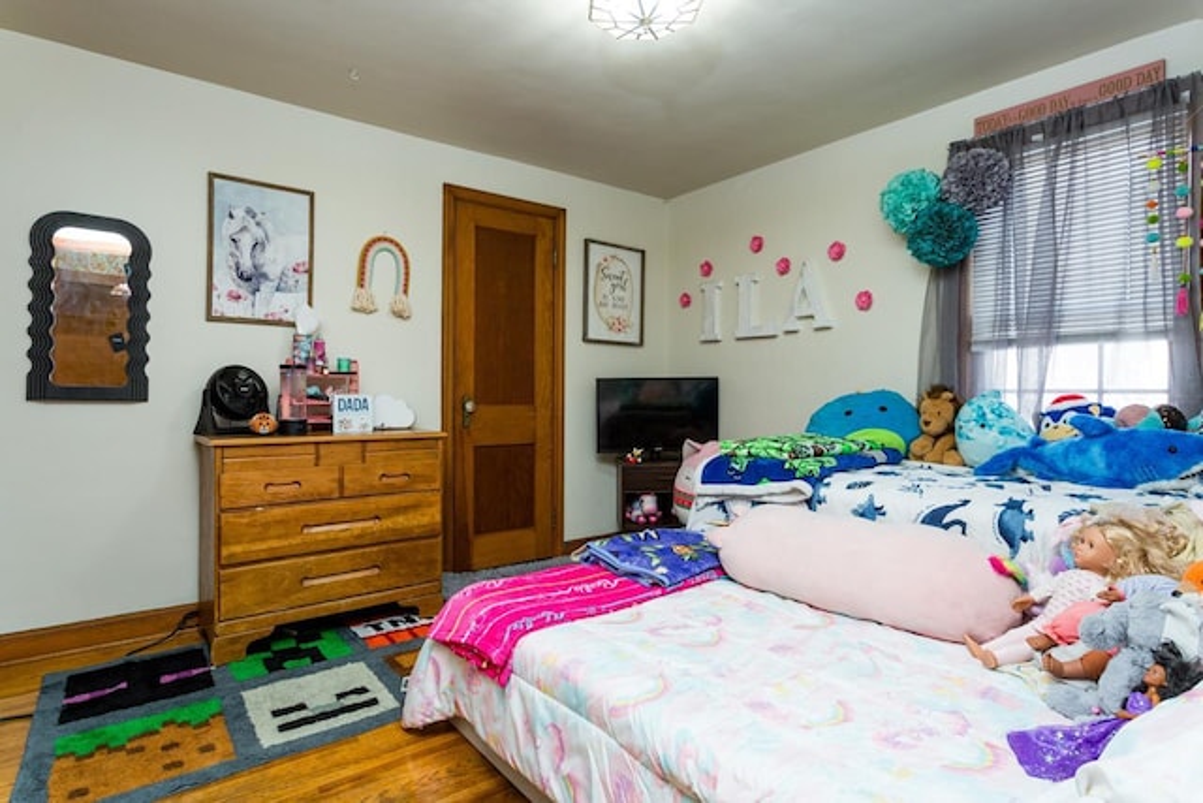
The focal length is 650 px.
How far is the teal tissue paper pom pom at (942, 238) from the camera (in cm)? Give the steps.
Edges: (906, 234), (979, 234)
Actual size ≈ 31.6 cm
Size in the image = 979 − 906 = 73 px
Distance from the camera = focal length × actual size ÷ size in the image = 650 × 31.6 ÷ 73 = 281.4 cm
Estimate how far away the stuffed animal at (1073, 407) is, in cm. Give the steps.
Edges: (1040, 437), (1111, 407)
Actual size ≈ 29.0 cm
Size in the image = √((1111 − 1040)² + (437 − 407)²) = 77 px
Distance from the camera = focal length × actual size ÷ size in the image = 650 × 29.0 ÷ 77 = 244.8 cm
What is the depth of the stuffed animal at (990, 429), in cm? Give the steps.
Edges: (959, 454), (1028, 421)
Actual size ≈ 29.8 cm
Size in the image = √((1028 − 959)² + (454 − 421)²) = 76 px
Distance from the camera = focal length × actual size ÷ size in the image = 650 × 29.8 ÷ 76 = 254.9 cm
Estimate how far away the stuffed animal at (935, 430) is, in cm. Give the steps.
Edges: (935, 384), (935, 464)
Actual size ≈ 34.8 cm
Size in the image = 464 − 384 = 80 px
Distance from the camera = focal length × actual size ÷ size in the image = 650 × 34.8 ÷ 80 = 282.7 cm
